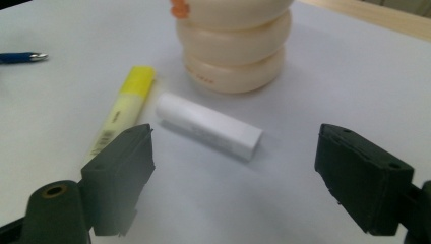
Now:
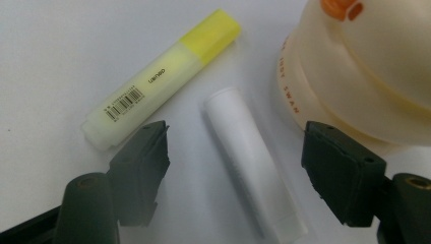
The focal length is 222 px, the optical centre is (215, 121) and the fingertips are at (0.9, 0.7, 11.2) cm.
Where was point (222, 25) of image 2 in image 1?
[140, 72]
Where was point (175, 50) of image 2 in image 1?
[120, 98]
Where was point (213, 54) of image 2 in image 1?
[145, 89]
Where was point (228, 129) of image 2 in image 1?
[178, 113]
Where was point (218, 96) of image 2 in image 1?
[160, 102]
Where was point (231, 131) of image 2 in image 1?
[182, 112]
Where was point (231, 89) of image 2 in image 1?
[166, 93]
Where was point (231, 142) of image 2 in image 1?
[186, 118]
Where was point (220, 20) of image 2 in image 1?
[137, 71]
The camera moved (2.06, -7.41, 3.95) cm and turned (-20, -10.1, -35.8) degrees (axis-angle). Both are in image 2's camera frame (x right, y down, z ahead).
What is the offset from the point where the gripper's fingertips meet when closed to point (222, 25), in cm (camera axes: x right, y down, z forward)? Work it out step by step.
Match in image 1: (140, 72)
Lens distortion: small
With the camera's turn undone = (140, 72) rotated by (20, 10.1, 35.8) degrees = (244, -42)
Disparity in y = -42 - 25 = -67 px
Pixels from centre = -42 - 121 = -163 px
Depth = (focal length * move down - pixels from centre * move ahead) / disparity = (222 * (-7.41) - (-163) * 3.95) / (-67) = (-1645.02 - (-643.85)) / (-67) = -1001.17 / (-67) = 14.9 cm
Right of the camera = (x - centre x) * depth / focal length = (222 - 215) * 14.9 / 222 = 0.5 cm
Down from the camera = (y - centre y) * depth / focal length = (25 - 121) * 14.9 / 222 = -6.4 cm
From the fingertips = (right, down, depth) - fingertips = (0.5, -6.4, 14.9) - (0.9, 0.7, 11.2) = (-0.4, -7.1, 3.7) cm
If I closed now, would that point be between the fingertips? no
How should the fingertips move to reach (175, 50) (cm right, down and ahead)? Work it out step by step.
Match in image 1: (120, 98)
Lens distortion: small
With the camera's turn undone = (120, 98) rotated by (20, 10.1, 35.8) degrees = (210, -25)
Disparity in y = -25 - 50 = -75 px
Pixels from centre = -25 - 121 = -146 px
Depth = (focal length * move down - pixels from centre * move ahead) / disparity = (222 * (-7.41) - (-146) * 3.95) / (-75) = (-1645.02 - (-576.7)) / (-75) = -1068.32 / (-75) = 14.2 cm
Right of the camera = (x - centre x) * depth / focal length = (175 - 215) * 14.2 / 222 = -2.6 cm
Down from the camera = (y - centre y) * depth / focal length = (50 - 121) * 14.2 / 222 = -4.5 cm
From the fingertips = (right, down, depth) - fingertips = (-2.6, -4.5, 14.2) - (0.9, 0.7, 11.2) = (-3.5, -5.2, 3.0) cm
If I closed now, would that point be between the fingertips? no
